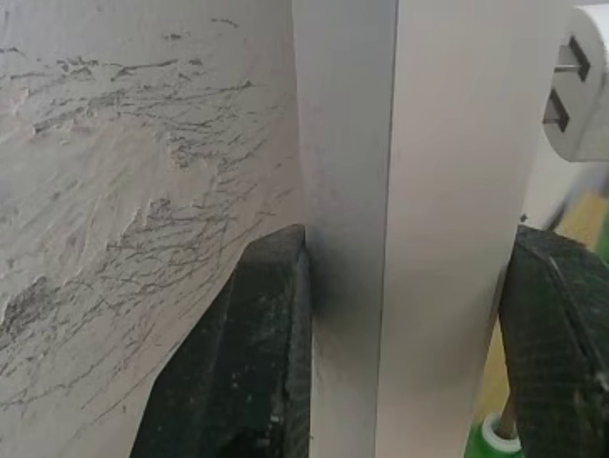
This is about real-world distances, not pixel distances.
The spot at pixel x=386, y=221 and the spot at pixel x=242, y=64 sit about 8cm from each other.
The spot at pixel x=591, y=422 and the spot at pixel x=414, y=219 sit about 3cm from each other.
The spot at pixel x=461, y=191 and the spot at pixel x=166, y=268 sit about 9cm from each other.
